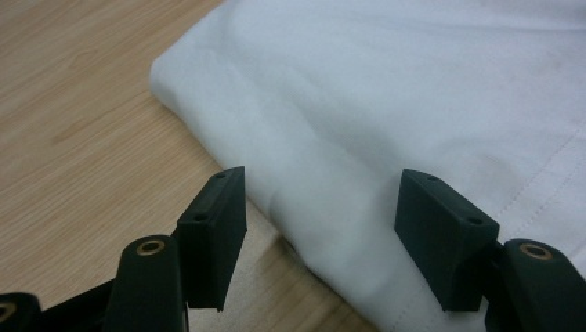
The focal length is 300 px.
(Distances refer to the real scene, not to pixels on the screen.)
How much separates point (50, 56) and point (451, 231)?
264 mm

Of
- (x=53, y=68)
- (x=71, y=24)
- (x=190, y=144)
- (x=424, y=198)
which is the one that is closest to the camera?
(x=424, y=198)

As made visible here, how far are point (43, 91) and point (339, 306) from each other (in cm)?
21.6

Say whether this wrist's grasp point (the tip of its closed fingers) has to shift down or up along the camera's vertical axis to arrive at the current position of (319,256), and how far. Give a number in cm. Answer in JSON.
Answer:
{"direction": "down", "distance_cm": 2.0}

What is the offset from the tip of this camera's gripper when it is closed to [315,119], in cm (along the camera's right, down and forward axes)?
(-0.1, -2.6, 0.4)

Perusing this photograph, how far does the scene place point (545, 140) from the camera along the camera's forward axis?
9.1 centimetres

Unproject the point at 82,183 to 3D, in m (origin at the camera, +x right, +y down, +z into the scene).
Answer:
(-0.104, 0.008, 0.147)

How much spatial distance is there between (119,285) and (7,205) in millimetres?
145

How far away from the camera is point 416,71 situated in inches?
4.70

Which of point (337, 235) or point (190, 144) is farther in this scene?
point (190, 144)

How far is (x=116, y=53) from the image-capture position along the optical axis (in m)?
0.197

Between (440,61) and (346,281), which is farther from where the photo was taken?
(440,61)

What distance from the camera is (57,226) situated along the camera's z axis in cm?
13.7

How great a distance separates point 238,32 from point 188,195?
0.087m

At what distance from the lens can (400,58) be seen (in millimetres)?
126

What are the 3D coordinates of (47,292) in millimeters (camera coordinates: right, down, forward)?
(-101, 52, 122)

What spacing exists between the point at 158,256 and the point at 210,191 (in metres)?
0.025

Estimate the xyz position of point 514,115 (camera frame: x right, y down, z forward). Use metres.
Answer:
(0.073, -0.017, 0.098)

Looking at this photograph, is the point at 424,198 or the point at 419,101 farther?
the point at 419,101

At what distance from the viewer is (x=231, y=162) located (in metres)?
0.119

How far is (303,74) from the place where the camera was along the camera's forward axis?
0.129 metres

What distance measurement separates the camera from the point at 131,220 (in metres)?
0.133

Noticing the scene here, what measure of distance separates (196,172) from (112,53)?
12.3 cm

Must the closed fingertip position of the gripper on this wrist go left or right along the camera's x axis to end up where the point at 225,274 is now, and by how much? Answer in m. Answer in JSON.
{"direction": "left", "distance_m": 0.027}

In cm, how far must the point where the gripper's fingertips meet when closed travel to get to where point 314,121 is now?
2.5

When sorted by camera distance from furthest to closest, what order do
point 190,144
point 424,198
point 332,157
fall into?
point 190,144
point 332,157
point 424,198

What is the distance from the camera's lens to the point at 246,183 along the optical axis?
0.113 metres
